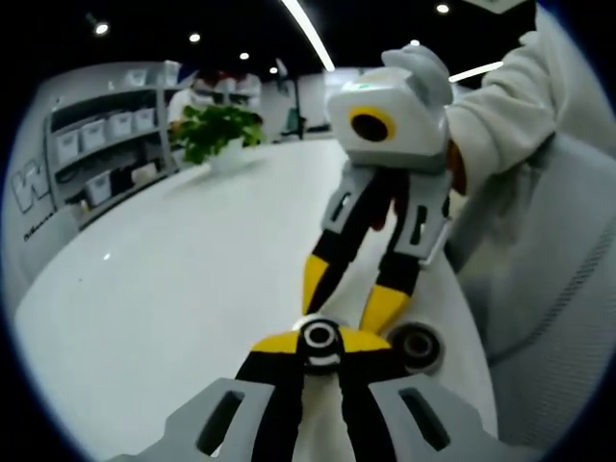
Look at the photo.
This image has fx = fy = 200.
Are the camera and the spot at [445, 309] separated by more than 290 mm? no
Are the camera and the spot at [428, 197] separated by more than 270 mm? no
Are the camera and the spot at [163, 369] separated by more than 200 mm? no
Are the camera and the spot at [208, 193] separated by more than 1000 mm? no
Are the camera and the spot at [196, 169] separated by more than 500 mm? yes
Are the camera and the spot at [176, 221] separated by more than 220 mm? yes
